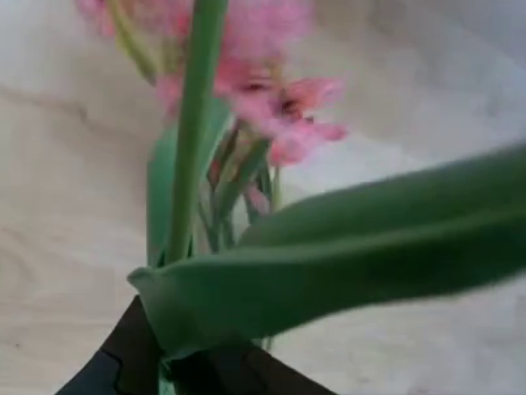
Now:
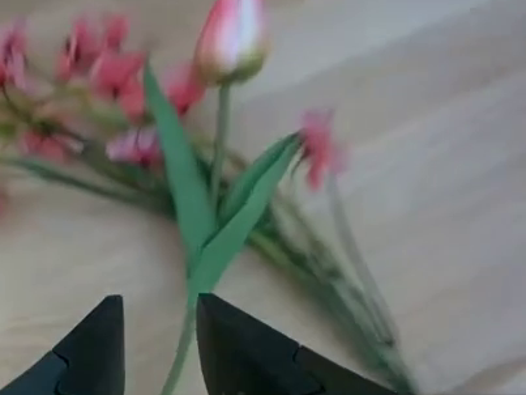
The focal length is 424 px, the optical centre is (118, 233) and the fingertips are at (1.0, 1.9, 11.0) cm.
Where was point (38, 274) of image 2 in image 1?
[57, 200]
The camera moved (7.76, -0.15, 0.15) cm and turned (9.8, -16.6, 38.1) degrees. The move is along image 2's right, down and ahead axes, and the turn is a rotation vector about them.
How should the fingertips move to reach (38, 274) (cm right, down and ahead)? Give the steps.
Same point in image 1: (57, 200)
Lens distortion: small
With the camera's turn undone = (57, 200) rotated by (-9.8, 16.6, -38.1) degrees = (188, 273)
Parallax in x = 188 - 38 = 150 px
Pixels from centre = 188 - 118 = 70 px
Depth = (focal length × move right - pixels from centre × move ahead) / parallax = (424 × 7.76 - 70 × 0.15) / 150 = (3290.24 - 10.5) / 150 = 3279.74 / 150 = 21.9 cm
Right of the camera = (x - centre x) × depth / focal length = (38 - 118) × 21.9 / 424 = -4.1 cm
Down from the camera = (y - centre y) × depth / focal length = (274 - 233) × 21.9 / 424 = 2.1 cm
Offset = (right, down, depth) - fingertips = (-4.1, 2.1, 21.9) - (1.0, 1.9, 11.0) = (-5.1, 0.2, 10.9) cm
Would the fingertips close on that exact spot? no
